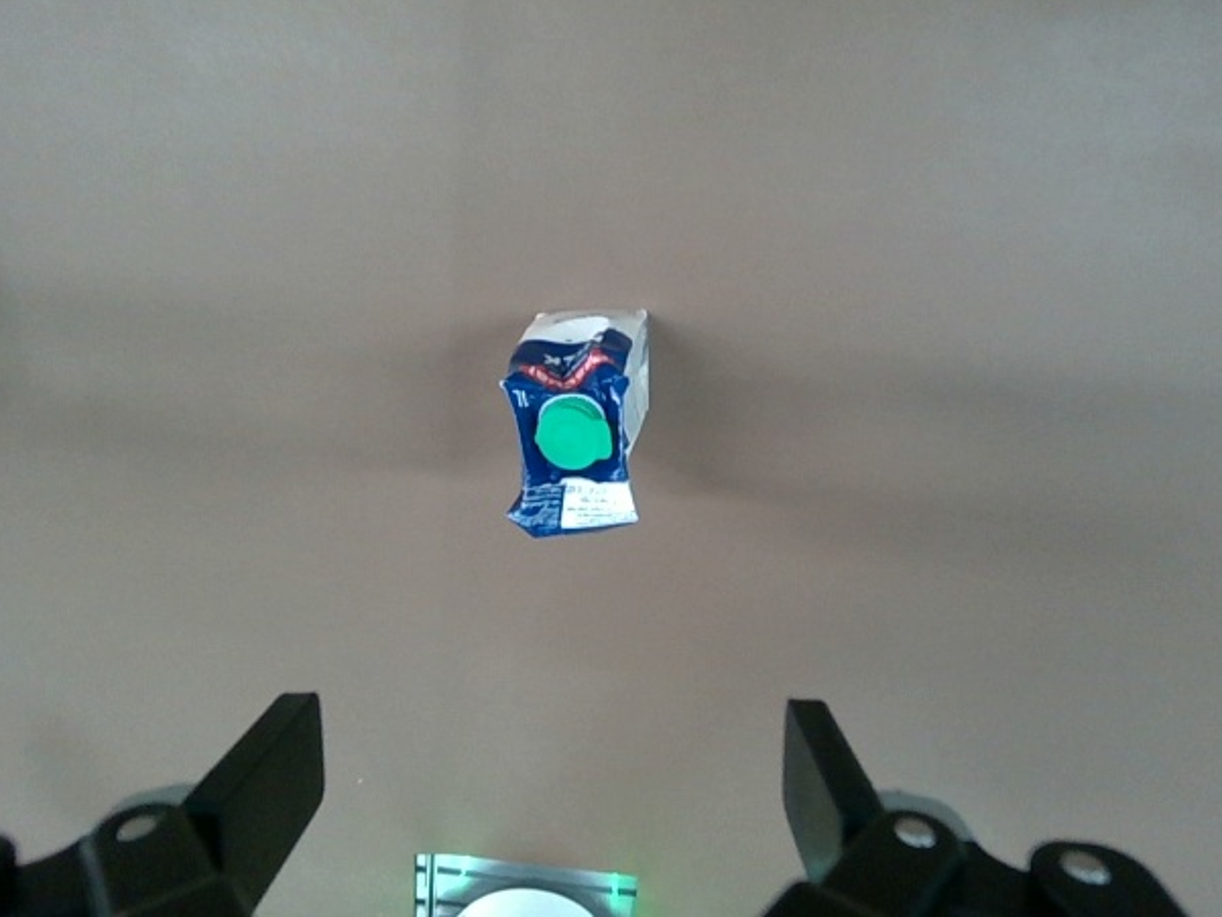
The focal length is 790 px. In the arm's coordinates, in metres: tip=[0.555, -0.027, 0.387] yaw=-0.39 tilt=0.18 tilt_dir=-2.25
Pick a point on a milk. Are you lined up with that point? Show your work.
Milk: at (574, 450)
Where the gripper would land: (606, 442)
Gap right in the picture ~ -0.014 m
Gap up in the picture ~ -0.005 m
Picture right, in the arm's axes = (cos(yaw), sin(yaw)) = (cos(-0.39), sin(-0.39)) = (0.925, -0.380)
Picture up, in the arm's axes = (-sin(yaw), cos(yaw)) = (0.380, 0.925)
Move = gap right * picture right + gap up * picture up = -0.014 * (0.925, -0.380) + (-0.005) * (0.380, 0.925) = (-0.015, 0.001) m
Target = tip + move = (0.555, -0.027) + (-0.015, 0.001) = (0.540, -0.026) m
Length of the move = sqrt((-0.015)**2 + 0.001**2) = 0.015 m
Lined up (within 0.02 m)? 0.015 < 0.02, so yes
